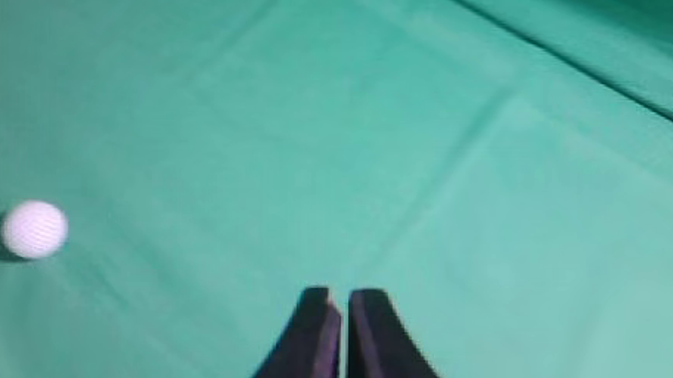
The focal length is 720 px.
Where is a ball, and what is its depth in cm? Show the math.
Pixel: (34, 231)
Endpoints: (34, 200), (34, 259)
Size in the image = 259 - 200 = 59 px
True size ~ 4.2 cm
Depth = focal length * true size / size in the image = 720 * 4.2 / 59 = 51.3 cm
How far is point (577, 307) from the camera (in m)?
0.507
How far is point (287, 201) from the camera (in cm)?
55.7
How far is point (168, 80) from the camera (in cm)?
62.0
